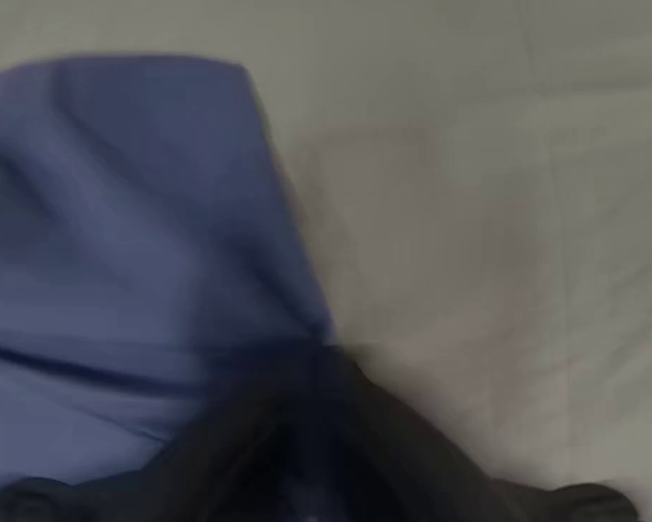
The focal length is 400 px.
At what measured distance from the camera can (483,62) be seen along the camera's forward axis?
0.134 m

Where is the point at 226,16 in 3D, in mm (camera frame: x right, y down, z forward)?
(-41, -97, 139)

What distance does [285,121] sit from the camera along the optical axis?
129 millimetres

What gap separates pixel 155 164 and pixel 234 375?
0.071 meters

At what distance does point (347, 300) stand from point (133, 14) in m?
0.150

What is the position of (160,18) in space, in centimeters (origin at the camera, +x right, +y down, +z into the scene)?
(-7.2, -9.9, 13.9)

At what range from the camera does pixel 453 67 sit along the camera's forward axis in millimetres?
133

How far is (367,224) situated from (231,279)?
4.4cm

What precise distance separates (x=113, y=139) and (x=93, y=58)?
46 mm

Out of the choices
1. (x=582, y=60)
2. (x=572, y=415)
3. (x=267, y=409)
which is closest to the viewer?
(x=267, y=409)

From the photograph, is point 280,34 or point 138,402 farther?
point 280,34

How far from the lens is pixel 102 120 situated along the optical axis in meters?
0.124

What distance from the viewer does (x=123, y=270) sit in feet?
0.385

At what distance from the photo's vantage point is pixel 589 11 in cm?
14.0

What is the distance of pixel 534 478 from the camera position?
0.106 metres

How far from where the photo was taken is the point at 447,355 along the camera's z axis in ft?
0.376

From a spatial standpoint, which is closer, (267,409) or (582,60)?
(267,409)

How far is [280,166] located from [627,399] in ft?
0.465

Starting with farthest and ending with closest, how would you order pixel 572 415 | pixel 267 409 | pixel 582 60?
pixel 582 60 → pixel 572 415 → pixel 267 409

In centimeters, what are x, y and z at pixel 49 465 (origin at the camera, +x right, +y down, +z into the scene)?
(-9.0, 7.4, 10.6)

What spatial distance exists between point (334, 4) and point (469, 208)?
9.8cm

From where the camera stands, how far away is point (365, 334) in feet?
0.380

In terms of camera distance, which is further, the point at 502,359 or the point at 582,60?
the point at 582,60
